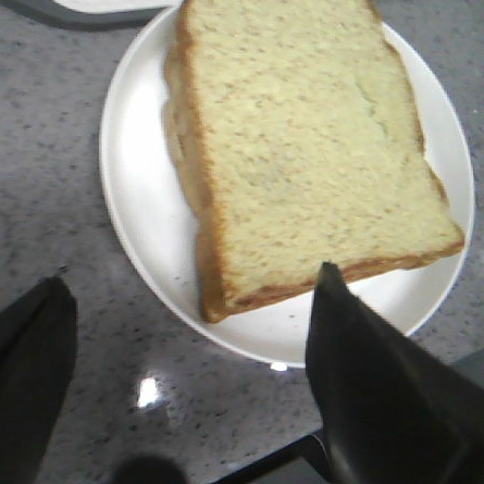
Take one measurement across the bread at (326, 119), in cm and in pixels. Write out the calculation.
Actual size: about 11.4 cm
Endpoints: (174, 161), (413, 96)
Size in the image = sqrt((413 - 174)^2 + (161 - 96)^2) = 248 px
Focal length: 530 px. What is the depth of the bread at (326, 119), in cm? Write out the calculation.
Distance from the camera = focal length * actual size / size in the image = 530 * 11.4 / 248 = 24.4 cm
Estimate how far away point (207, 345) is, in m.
0.23
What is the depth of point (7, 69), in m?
0.23
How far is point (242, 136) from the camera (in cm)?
21.3
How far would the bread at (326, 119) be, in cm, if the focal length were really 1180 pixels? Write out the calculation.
Distance from the camera = focal length * actual size / size in the image = 1180 * 11.4 / 248 = 54.2 cm
